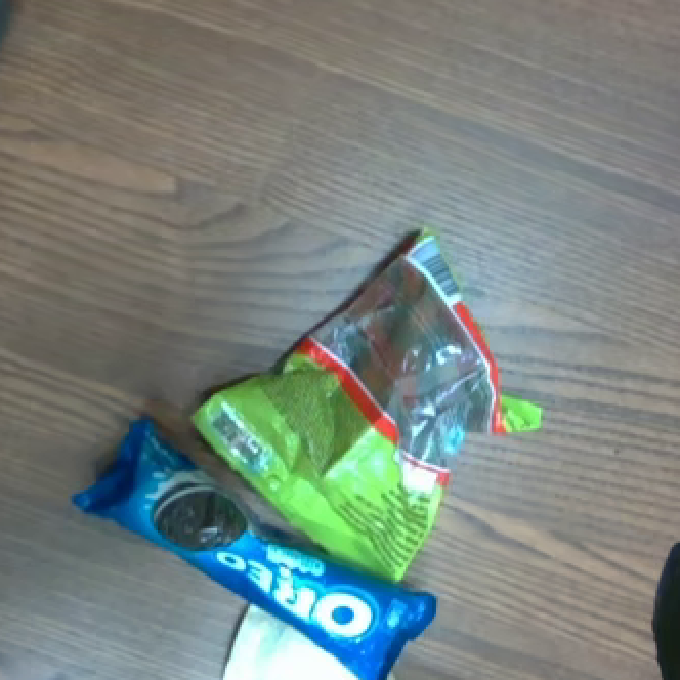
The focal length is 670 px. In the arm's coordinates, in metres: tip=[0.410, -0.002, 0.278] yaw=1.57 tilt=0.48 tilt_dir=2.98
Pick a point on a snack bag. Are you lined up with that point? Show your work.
Snack bag: pixel (341, 431)
Going straight down, the gripper lands at: (254, 418)
Error right in the image ≈ 0.045 m
Error up in the image ≈ -0.006 m
Image right, in the arm's axes = (cos(yaw), sin(yaw)) = (cos(1.57), sin(1.57)) = (0.001, 1.000)
Image up, in the arm's axes = (-sin(yaw), cos(yaw)) = (-1.000, 0.001)
Move = error right × image right + error up × image up = 0.045 × (0.001, 1.000) + (-0.006) × (-1.000, 0.001) = (0.006, 0.045) m
New position = tip + move = (0.410, -0.002) + (0.006, 0.045) = (0.416, 0.043) m
Length of the move = √(0.006² + 0.045²) = 0.045 m
Lined up (within 0.02 m)? 0.045 ≥ 0.02, so no
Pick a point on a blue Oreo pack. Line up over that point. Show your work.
Blue Oreo pack: pixel (359, 615)
Going straight down, the gripper lands at: (254, 418)
Error right in the image ≈ 0.054 m
Error up in the image ≈ -0.101 m
Image right, in the arm's axes = (cos(yaw), sin(yaw)) = (cos(1.57), sin(1.57)) = (0.001, 1.000)
Image up, in the arm's axes = (-sin(yaw), cos(yaw)) = (-1.000, 0.001)
Move = error right × image right + error up × image up = 0.054 × (0.001, 1.000) + (-0.101) × (-1.000, 0.001) = (0.101, 0.054) m
New position = tip + move = (0.410, -0.002) + (0.101, 0.054) = (0.511, 0.052) m
Length of the move = √(0.101² + 0.054²) = 0.115 m
Lined up before moving (within 0.02 m)? 0.115 ≥ 0.02, so no
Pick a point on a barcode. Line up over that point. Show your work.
Barcode: pixel (427, 259)
Going straight down, the gripper lands at: (254, 418)
Error right in the image ≈ 0.091 m
Error up in the image ≈ 0.085 m
Image right, in the arm's axes = (cos(yaw), sin(yaw)) = (cos(1.57), sin(1.57)) = (0.001, 1.000)
Image up, in the arm's axes = (-sin(yaw), cos(yaw)) = (-1.000, 0.001)
Move = error right × image right + error up × image up = 0.091 × (0.001, 1.000) + 0.085 × (-1.000, 0.001) = (-0.085, 0.091) m
New position = tip + move = (0.410, -0.002) + (-0.085, 0.091) = (0.325, 0.089) m
Length of the move = √((-0.085)² + 0.091²) = 0.125 m
Lined up before moving (within 0.02 m)? 0.125 ≥ 0.02, so no
